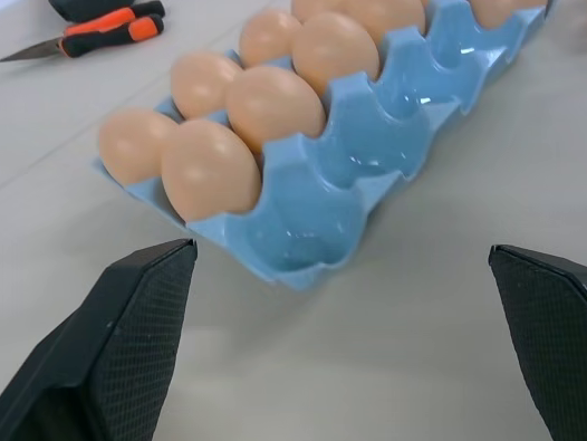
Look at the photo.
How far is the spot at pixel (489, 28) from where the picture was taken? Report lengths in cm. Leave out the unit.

25.6

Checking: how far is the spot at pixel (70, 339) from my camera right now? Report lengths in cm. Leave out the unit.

6.2

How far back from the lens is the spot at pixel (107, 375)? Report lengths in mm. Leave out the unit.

61

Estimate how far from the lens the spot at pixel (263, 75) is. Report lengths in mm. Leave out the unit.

202

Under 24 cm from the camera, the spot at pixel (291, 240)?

yes

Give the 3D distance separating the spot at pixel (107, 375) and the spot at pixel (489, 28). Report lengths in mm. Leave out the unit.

276

